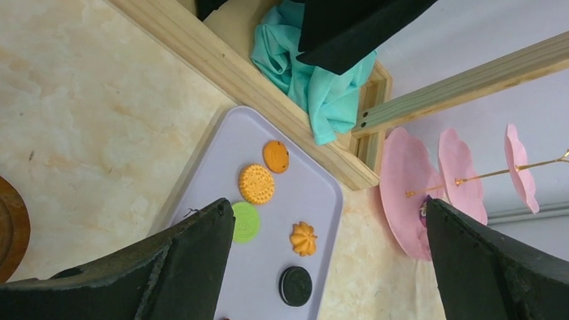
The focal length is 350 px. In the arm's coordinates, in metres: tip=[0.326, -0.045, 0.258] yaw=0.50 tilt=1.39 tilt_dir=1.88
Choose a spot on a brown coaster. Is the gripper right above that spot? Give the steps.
Brown coaster: pixel (2, 214)
Spot straight below the gripper: (119, 264)
Gap right in the image ~ -0.086 m
Gap up in the image ~ 0.023 m
Image right, in the arm's axes = (cos(yaw), sin(yaw)) = (cos(0.50), sin(0.50)) = (0.878, 0.479)
Image up, in the arm's axes = (-sin(yaw), cos(yaw)) = (-0.479, 0.878)
Move = gap right * image right + gap up * image up = -0.086 * (0.878, 0.479) + 0.023 * (-0.479, 0.878) = (-0.087, -0.021) m
Goal = tip + move = (0.326, -0.045) + (-0.087, -0.021) = (0.239, -0.066) m
Length of the move = sqrt((-0.087)**2 + (-0.021)**2) = 0.089 m
Lined up (within 0.02 m)? 0.089 >= 0.02, so no
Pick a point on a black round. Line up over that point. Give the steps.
Black round: pixel (295, 278)
Spot straight below the gripper: (119, 264)
Gap right in the image ~ 0.194 m
Gap up in the image ~ 0.005 m, after correcting for the viewing angle (in raw pixels, the point is below the landing spot)
Image right, in the arm's axes = (cos(yaw), sin(yaw)) = (cos(0.50), sin(0.50)) = (0.878, 0.479)
Image up, in the arm's axes = (-sin(yaw), cos(yaw)) = (-0.479, 0.878)
Move = gap right * image right + gap up * image up = 0.194 * (0.878, 0.479) + 0.005 * (-0.479, 0.878) = (0.168, 0.097) m
Goal = tip + move = (0.326, -0.045) + (0.168, 0.097) = (0.494, 0.052) m
Length of the move = sqrt(0.168**2 + 0.097**2) = 0.194 m
Lined up already (within 0.02 m)? 0.194 >= 0.02, so no
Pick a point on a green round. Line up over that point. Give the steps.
Green round: pixel (247, 220)
Spot straight below the gripper: (119, 264)
Gap right in the image ~ 0.118 m
Gap up in the image ~ 0.062 m
Image right, in the arm's axes = (cos(yaw), sin(yaw)) = (cos(0.50), sin(0.50)) = (0.878, 0.479)
Image up, in the arm's axes = (-sin(yaw), cos(yaw)) = (-0.479, 0.878)
Move = gap right * image right + gap up * image up = 0.118 * (0.878, 0.479) + 0.062 * (-0.479, 0.878) = (0.074, 0.111) m
Goal = tip + move = (0.326, -0.045) + (0.074, 0.111) = (0.400, 0.066) m
Length of the move = sqrt(0.074**2 + 0.111**2) = 0.133 m
Lined up already (within 0.02 m)? 0.133 >= 0.02, so no
